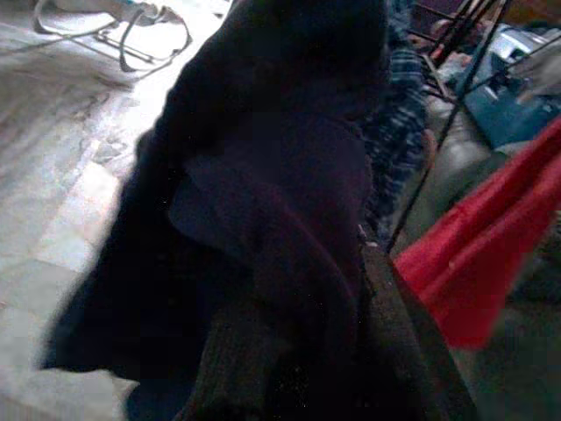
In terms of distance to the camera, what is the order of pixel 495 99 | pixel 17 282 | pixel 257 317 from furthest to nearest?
pixel 495 99
pixel 17 282
pixel 257 317

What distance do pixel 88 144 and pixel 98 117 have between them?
168 millimetres

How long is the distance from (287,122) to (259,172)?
0.02 m

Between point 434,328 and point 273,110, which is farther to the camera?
point 273,110

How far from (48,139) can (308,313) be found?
1.35 m

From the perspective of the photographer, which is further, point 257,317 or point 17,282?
point 17,282

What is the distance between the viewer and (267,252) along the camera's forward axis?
6.2 cm

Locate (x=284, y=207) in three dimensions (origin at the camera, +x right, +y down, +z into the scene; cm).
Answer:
(0.1, 0.0, 6.4)

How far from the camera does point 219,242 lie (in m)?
0.07

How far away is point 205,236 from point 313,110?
3.9 cm

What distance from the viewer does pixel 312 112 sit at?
0.281 ft

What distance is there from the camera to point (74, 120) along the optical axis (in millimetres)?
1250

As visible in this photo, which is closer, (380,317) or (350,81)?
(380,317)

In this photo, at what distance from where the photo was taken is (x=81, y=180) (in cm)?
106.2

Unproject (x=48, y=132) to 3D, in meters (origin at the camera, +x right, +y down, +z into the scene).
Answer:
(-0.763, -0.246, 1.169)

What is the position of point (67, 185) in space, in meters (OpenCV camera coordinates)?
(-0.619, -0.064, 1.030)

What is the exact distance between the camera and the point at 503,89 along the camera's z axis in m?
1.02

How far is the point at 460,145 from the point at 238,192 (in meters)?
1.09

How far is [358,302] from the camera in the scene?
0.203 ft

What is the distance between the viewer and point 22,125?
1.16 meters

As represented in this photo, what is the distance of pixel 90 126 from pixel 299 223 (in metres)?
1.40

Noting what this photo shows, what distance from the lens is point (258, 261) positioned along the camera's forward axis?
6.2 centimetres

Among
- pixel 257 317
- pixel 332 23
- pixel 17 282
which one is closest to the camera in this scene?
pixel 257 317
